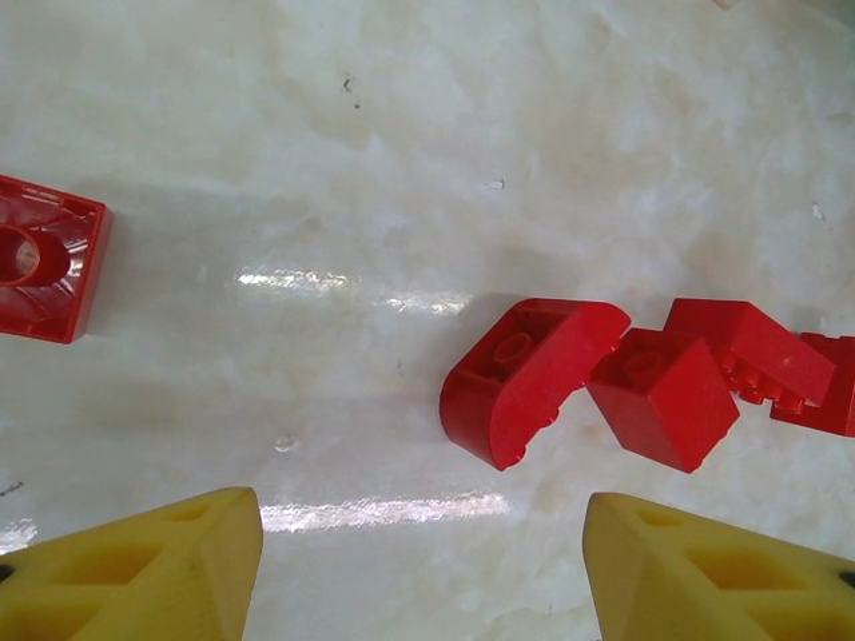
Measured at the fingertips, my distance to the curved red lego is 0.068m.
